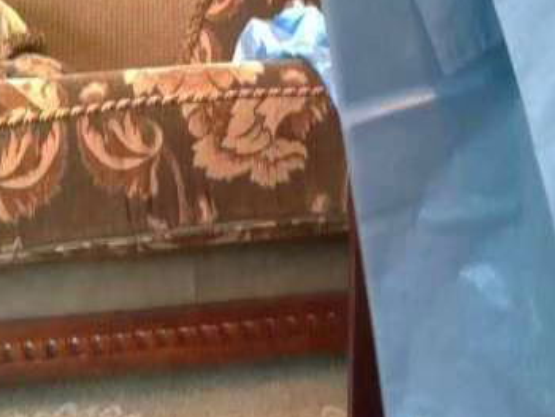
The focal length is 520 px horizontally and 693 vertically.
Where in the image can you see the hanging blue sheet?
(539, 200)

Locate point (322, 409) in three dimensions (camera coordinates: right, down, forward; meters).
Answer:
(0.084, 0.282, 0.942)

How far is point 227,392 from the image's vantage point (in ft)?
3.268

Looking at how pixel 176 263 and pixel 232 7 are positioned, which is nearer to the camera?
pixel 176 263

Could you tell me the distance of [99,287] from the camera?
89.1cm

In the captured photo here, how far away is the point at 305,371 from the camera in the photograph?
3.439 ft

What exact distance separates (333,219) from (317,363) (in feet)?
1.015

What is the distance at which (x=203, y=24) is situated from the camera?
1414mm

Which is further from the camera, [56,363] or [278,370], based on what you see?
[278,370]

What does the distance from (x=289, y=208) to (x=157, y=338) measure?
0.988 ft

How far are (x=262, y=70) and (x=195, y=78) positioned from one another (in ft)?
0.367

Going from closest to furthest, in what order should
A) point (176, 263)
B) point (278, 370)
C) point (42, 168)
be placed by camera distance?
1. point (42, 168)
2. point (176, 263)
3. point (278, 370)

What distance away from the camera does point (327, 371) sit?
1045 mm

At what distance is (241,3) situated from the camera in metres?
1.414

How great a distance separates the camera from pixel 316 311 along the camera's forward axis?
3.146ft

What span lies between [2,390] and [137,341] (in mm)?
346

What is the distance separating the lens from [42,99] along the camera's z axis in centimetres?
81.4

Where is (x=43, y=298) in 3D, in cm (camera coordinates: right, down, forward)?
(-41.2, 11.9, 88.2)
